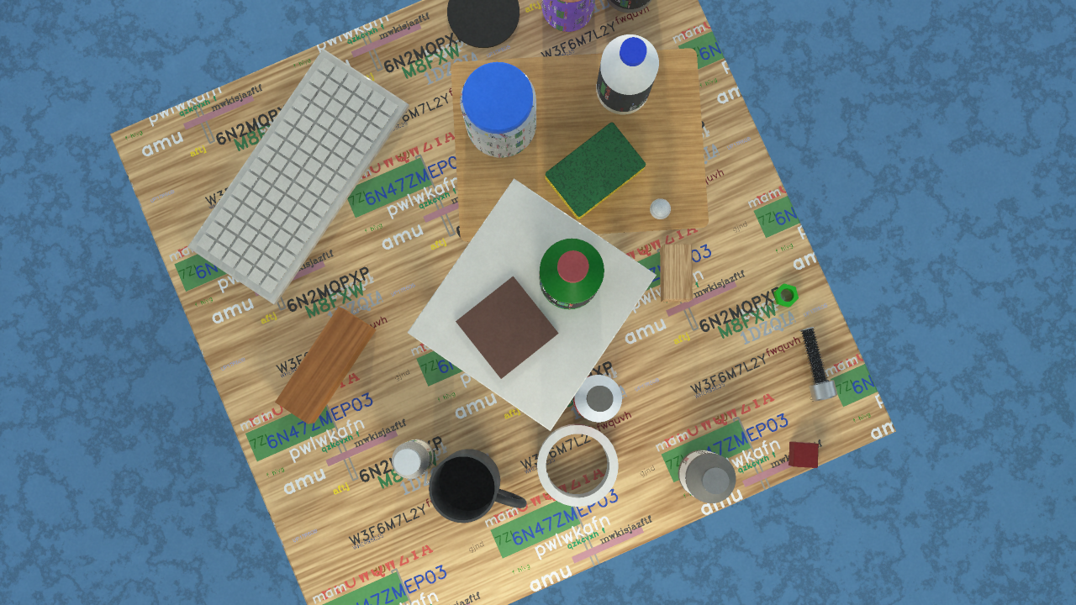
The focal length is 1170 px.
real distance the ball @ (660, 208) to the bottle @ (598, 398) (m) = 0.26
viewer distance to the ball @ (660, 208) (m) = 1.44
how much farther the point at (1045, 79) is than the sponge @ (595, 170) (m) = 0.65
closer to viewer the point at (746, 13) vs the bottle @ (598, 398) = bottle @ (598, 398)
Euclidean distance the sponge @ (595, 170) to the point at (764, 21) (m) = 0.81
the point at (1060, 357) z distance from camera (m) = 2.06
